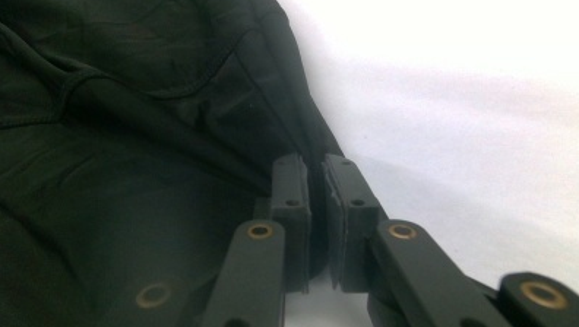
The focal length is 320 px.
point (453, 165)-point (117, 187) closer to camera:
Point (453, 165)
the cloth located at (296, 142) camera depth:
4.8 inches
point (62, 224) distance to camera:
5.2 inches
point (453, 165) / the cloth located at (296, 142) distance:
2.4 inches
